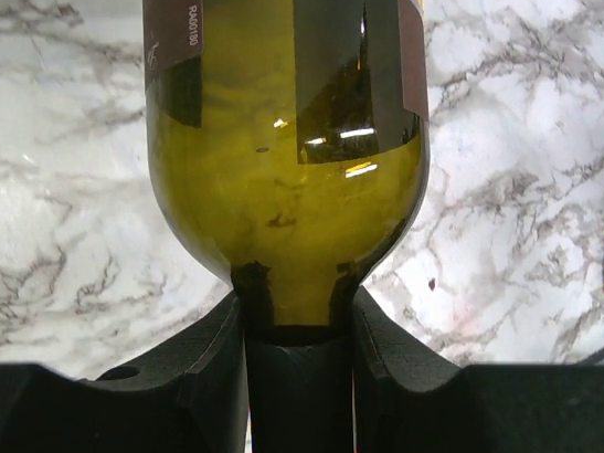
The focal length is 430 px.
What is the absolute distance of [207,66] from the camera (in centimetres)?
9.9

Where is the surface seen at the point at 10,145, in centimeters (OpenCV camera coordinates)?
(-15.2, -4.2, 23.2)

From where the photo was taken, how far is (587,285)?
1.507ft

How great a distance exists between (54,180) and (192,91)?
0.177m

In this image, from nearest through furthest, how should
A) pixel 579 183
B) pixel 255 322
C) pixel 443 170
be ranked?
pixel 255 322
pixel 443 170
pixel 579 183

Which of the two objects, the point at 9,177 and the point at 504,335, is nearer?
the point at 9,177

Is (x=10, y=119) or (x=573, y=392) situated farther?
(x=10, y=119)

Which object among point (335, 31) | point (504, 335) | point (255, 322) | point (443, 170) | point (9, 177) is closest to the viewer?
point (335, 31)

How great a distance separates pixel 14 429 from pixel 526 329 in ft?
1.503

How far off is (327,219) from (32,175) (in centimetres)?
20.3

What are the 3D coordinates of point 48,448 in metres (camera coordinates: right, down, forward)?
(-0.023, 0.020, 0.040)

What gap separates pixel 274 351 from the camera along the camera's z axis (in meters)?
0.112

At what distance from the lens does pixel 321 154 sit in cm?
9.8

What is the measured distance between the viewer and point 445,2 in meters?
0.367

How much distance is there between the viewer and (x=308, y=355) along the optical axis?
0.363 ft

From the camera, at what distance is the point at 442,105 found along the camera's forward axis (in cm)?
36.5

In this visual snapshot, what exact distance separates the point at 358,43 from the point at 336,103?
0.015m

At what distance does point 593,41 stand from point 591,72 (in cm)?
3.5

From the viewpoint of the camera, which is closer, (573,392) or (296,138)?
(573,392)

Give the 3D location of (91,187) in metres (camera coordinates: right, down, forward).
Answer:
(-0.118, -0.022, 0.248)

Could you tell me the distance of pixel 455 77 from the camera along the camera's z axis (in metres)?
0.372

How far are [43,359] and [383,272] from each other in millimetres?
231

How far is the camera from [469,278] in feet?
1.244
